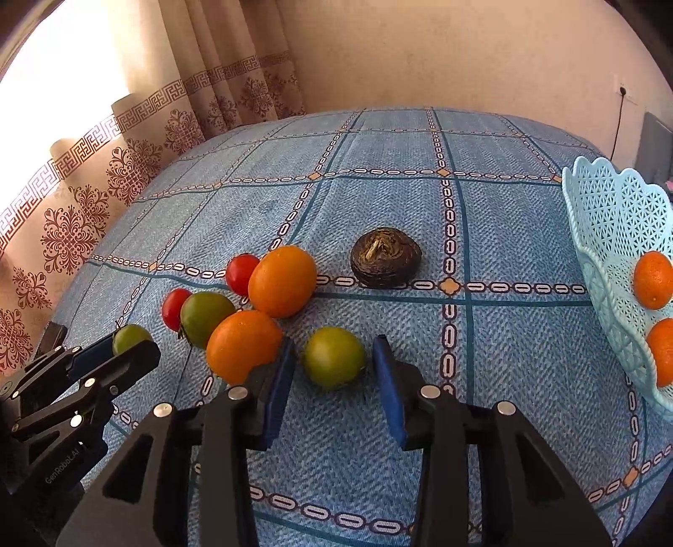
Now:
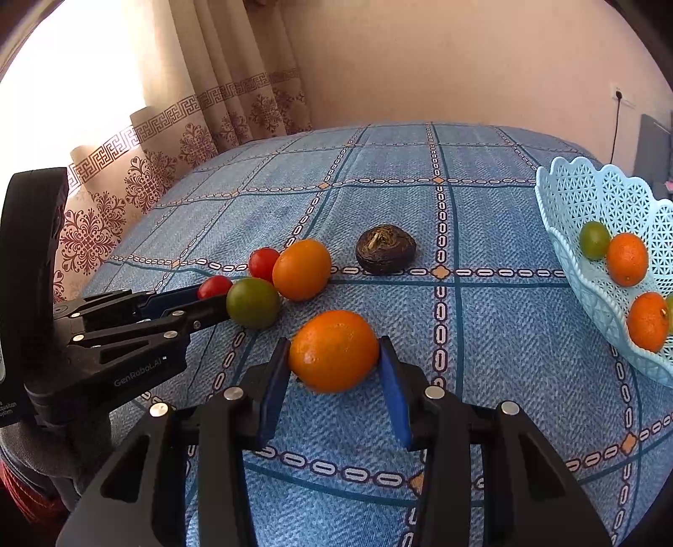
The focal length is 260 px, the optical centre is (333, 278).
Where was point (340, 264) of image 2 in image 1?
[332, 273]
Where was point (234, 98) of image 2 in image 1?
[222, 82]
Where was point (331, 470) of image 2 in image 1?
[324, 515]
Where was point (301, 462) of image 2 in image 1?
[291, 504]
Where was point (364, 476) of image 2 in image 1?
[360, 522]
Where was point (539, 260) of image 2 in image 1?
[557, 273]
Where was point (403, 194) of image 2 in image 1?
[404, 187]
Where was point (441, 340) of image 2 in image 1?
[448, 372]
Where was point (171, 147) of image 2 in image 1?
[156, 135]
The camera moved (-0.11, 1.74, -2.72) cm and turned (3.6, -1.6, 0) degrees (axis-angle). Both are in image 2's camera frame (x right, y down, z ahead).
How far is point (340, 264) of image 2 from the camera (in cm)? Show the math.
Match in image 1: (332, 273)
Lens distortion: small
With the camera's turn undone = (332, 273) rotated by (-3.6, 1.6, 0) degrees = (339, 289)
Parallax in y = 289 - 264 = 25 px
Pixels from centre = 289 - 278 = 11 px
Depth = (focal length × move down - pixels from centre × move ahead) / parallax = (260 × 1.74 - 11 × (-2.72)) / 25 = (452.4 - (-29.92)) / 25 = 482.32 / 25 = 19.3 cm
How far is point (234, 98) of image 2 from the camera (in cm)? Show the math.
Match in image 1: (222, 82)
Lens distortion: too large to triangulate
Estimated depth ≈ 58.3 cm
